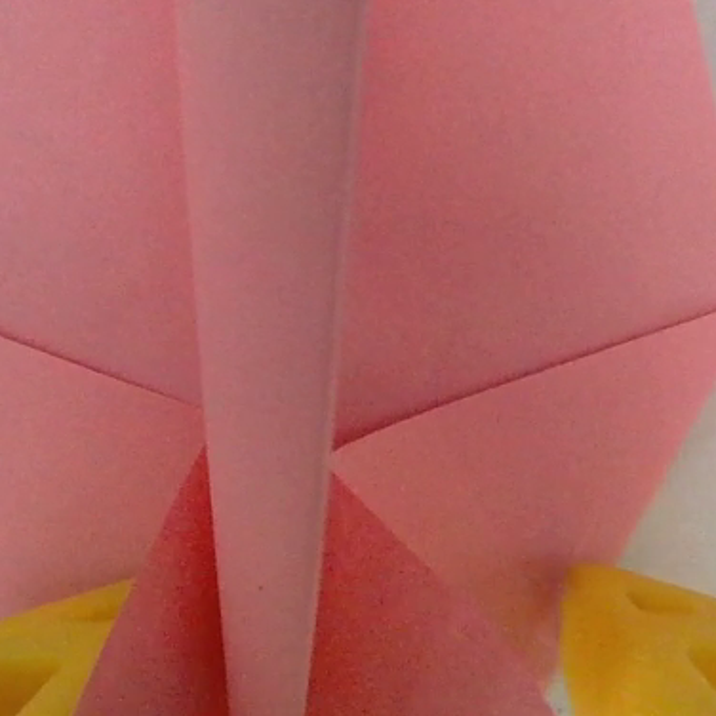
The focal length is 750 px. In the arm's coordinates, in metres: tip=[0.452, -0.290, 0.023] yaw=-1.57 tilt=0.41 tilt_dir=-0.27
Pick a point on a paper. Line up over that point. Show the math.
Paper: pixel (67, 256)
Where the gripper would land: (375, 605)
Offset right in the picture ≈ -0.035 m
Offset up in the picture ≈ 0.044 m
Picture right, in the arm's axes = (cos(yaw), sin(yaw)) = (cos(-1.57), sin(-1.57)) = (0.001, -1.000)
Picture up, in the arm's axes = (-sin(yaw), cos(yaw)) = (1.000, 0.001)
Move = offset right · picture right + offset up · picture up = -0.035 · (0.001, -1.000) + 0.044 · (1.000, 0.001) = (0.044, 0.035) m
Goal = tip + move = (0.452, -0.290) + (0.044, 0.035) = (0.496, -0.255) m
Length of the move = √(0.044² + 0.035²) = 0.056 m
Lined up before moving (within 0.02 m)? 0.056 ≥ 0.02, so no
